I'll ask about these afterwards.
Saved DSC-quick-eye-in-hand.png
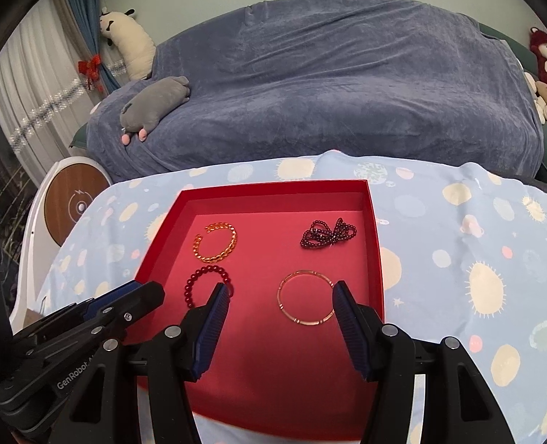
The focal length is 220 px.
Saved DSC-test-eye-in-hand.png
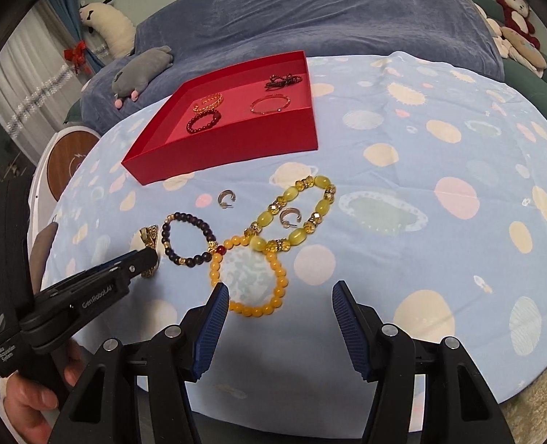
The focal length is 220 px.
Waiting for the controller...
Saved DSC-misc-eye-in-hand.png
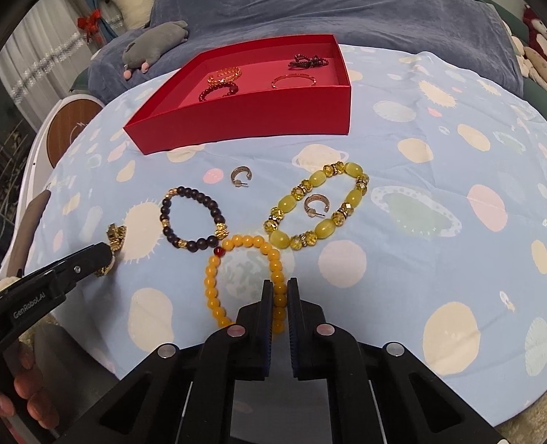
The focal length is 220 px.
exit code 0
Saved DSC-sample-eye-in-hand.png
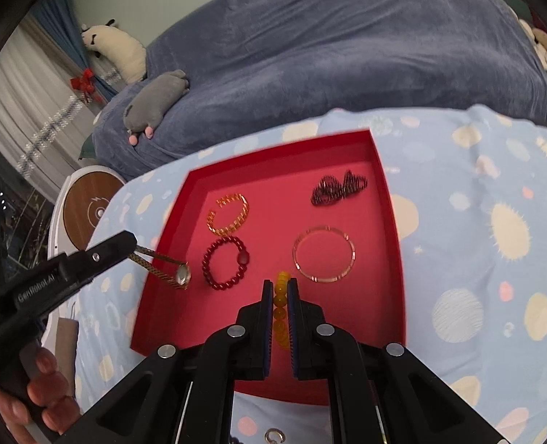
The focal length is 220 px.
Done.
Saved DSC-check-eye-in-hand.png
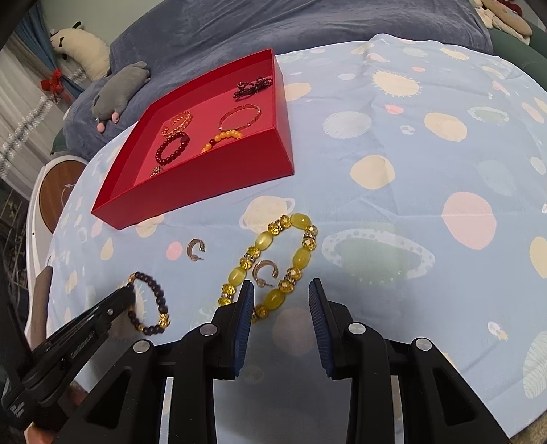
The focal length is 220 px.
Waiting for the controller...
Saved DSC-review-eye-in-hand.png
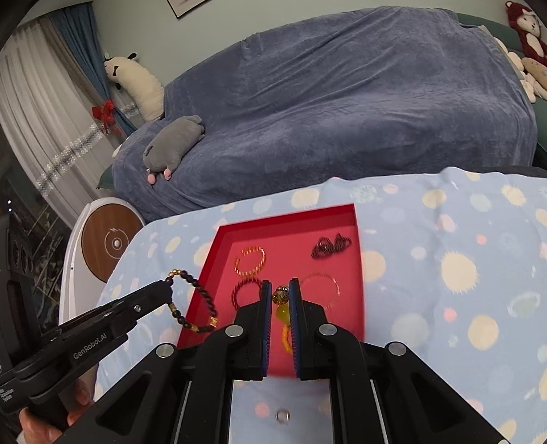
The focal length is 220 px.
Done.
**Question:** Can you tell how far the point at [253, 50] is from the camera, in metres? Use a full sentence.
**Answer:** The picture puts the point at [253, 50] at a depth of 1.060 metres.

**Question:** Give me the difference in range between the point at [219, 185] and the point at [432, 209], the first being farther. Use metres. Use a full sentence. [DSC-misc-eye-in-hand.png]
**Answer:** The camera's distance to the point at [219, 185] is greater than its distance to the point at [432, 209] by 0.049 metres.

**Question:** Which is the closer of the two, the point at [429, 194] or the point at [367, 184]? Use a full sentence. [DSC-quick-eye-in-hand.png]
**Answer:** Of the point at [367, 184] and the point at [429, 194], the one nearer the lens is the point at [367, 184].

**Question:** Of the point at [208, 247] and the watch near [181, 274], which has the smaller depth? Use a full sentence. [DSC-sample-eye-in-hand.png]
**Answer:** From the camera's viewpoint, the closer of the point at [208, 247] and the watch near [181, 274] is the watch near [181, 274].

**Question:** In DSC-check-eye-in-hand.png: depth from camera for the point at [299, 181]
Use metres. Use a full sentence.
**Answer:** The point at [299, 181] lies at roughly 0.176 metres from the camera.

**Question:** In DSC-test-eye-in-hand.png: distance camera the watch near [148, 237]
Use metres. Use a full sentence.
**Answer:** Along the camera's viewing axis, the watch near [148, 237] is 0.209 metres out.

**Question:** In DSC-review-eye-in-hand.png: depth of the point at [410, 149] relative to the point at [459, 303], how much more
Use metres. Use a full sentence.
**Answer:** Seen from the camera, the point at [410, 149] lies further off than the point at [459, 303] by about 0.493 metres.

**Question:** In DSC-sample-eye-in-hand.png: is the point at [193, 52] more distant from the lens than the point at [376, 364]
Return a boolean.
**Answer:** true

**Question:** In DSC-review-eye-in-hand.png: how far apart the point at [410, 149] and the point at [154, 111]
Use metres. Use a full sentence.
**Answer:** The segment joining the point at [410, 149] and the point at [154, 111] has a length of 1.751 metres.

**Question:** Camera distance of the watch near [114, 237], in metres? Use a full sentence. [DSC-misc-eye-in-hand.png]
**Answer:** From where the picture was taken, the watch near [114, 237] is about 0.168 metres away.

